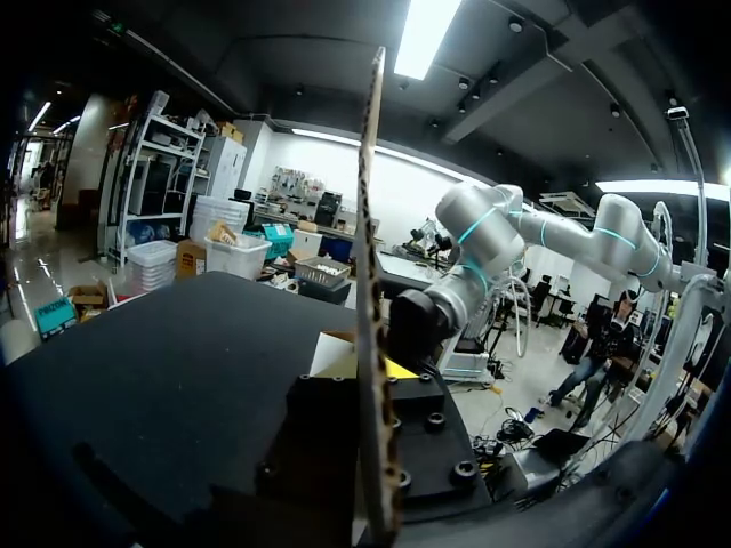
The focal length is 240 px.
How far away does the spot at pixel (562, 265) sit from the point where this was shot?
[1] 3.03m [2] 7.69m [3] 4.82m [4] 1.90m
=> [3]
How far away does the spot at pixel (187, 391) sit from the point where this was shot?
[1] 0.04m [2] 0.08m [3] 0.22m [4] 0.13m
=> [3]
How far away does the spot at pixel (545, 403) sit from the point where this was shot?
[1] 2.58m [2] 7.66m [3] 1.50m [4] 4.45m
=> [3]
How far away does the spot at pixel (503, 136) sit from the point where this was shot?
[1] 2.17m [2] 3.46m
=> [2]
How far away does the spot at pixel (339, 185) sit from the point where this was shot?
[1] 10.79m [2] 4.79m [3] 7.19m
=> [2]
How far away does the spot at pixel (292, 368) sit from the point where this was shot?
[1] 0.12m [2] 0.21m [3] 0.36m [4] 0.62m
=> [3]
